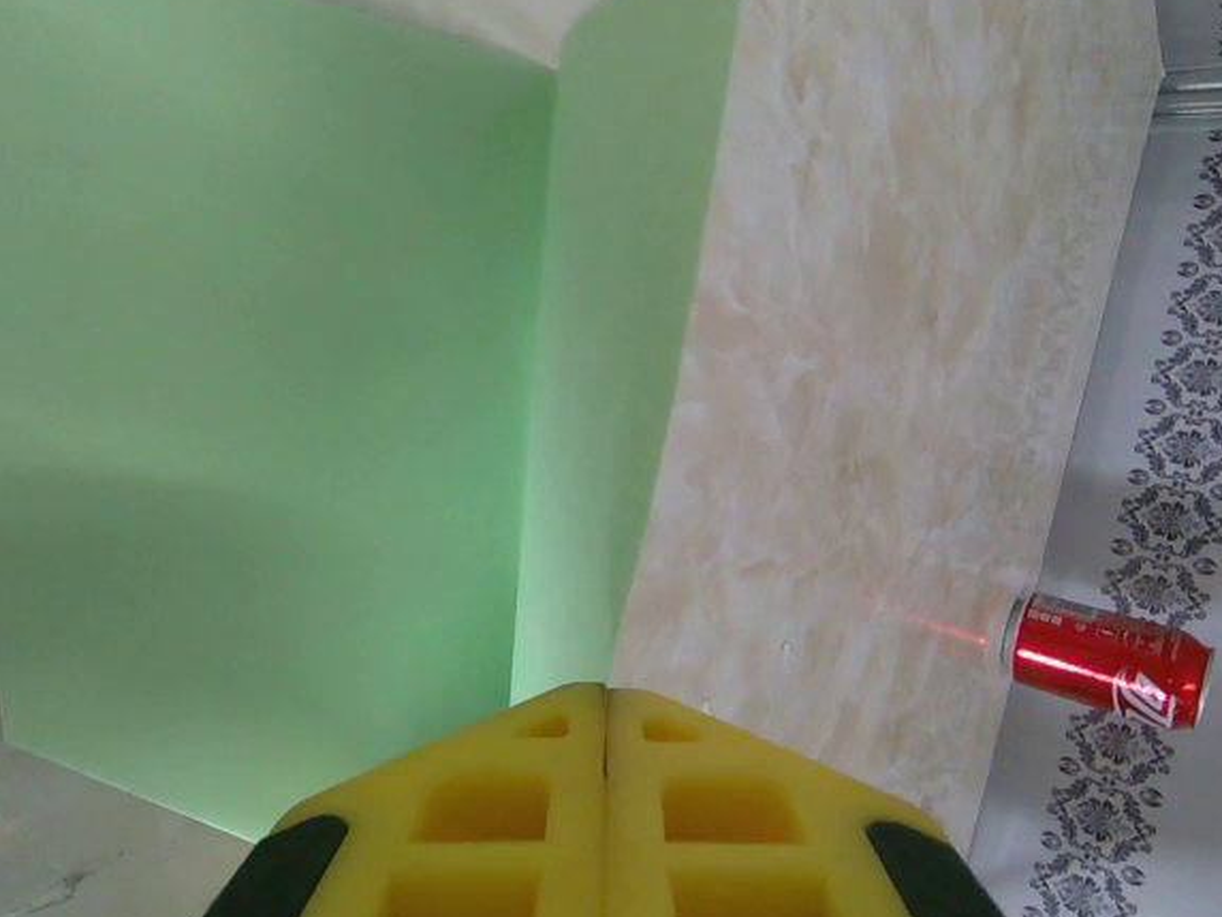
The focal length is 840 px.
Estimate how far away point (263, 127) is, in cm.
11.9
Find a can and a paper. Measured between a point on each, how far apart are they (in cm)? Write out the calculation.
Can: at (1109, 661), depth ≈ 54.0 cm
Paper: at (251, 372), depth ≈ 12.3 cm
Difference across the image ≈ 41.6 cm
Depth difference = 54.0 − 12.3 = 41.7 cm
Total distance = √(difference across the image² + depth difference²) = √(41.6² + 41.7²) = 58.9 cm
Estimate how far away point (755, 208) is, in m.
0.226
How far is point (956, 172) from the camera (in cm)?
34.1
